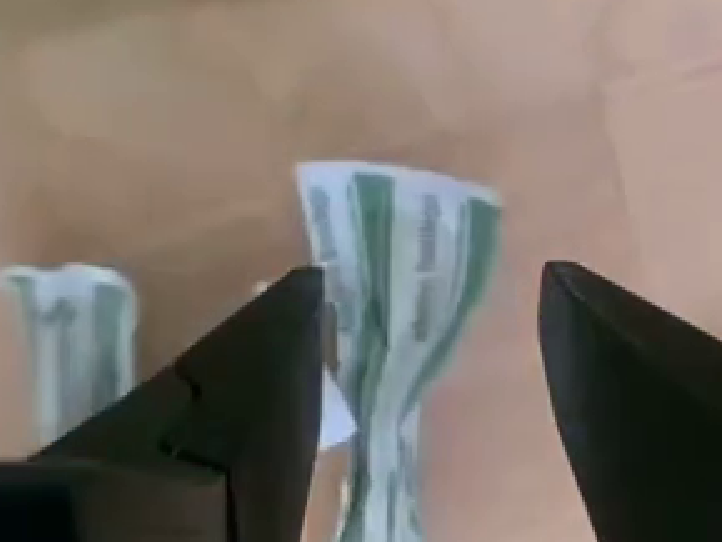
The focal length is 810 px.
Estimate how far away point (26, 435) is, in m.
0.140
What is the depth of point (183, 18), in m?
0.132
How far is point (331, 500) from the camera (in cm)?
14.9
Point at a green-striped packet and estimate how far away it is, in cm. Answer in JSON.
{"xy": [78, 298], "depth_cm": 13.5}
